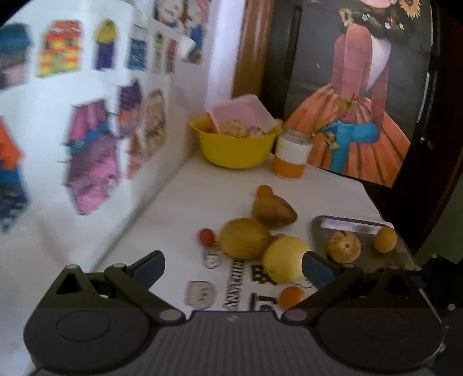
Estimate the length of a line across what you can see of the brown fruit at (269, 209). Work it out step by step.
Actual size ≈ 6.6 cm
Edges: (255, 199), (290, 223)
Size in the image = √((290 − 255)² + (223 − 199)²) = 42 px
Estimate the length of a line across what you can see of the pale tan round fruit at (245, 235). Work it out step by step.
Actual size ≈ 5.6 cm
Edges: (231, 257), (256, 220)
Size in the image = √((256 − 231)² + (257 − 220)²) = 45 px
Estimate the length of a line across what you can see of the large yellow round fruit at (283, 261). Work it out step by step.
Actual size ≈ 5.6 cm
Edges: (278, 282), (290, 236)
Size in the image = √((290 − 278)² + (282 − 236)²) = 48 px
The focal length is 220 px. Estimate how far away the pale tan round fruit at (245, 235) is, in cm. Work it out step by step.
Distance from the camera = focal length × actual size ÷ size in the image = 220 × 5.6 ÷ 45 = 27.4 cm
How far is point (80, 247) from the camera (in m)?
0.172
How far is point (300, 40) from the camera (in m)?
0.584
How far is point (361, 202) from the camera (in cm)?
46.1
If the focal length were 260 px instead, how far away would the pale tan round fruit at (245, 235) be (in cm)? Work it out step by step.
Distance from the camera = focal length × actual size ÷ size in the image = 260 × 5.6 ÷ 45 = 32.4 cm
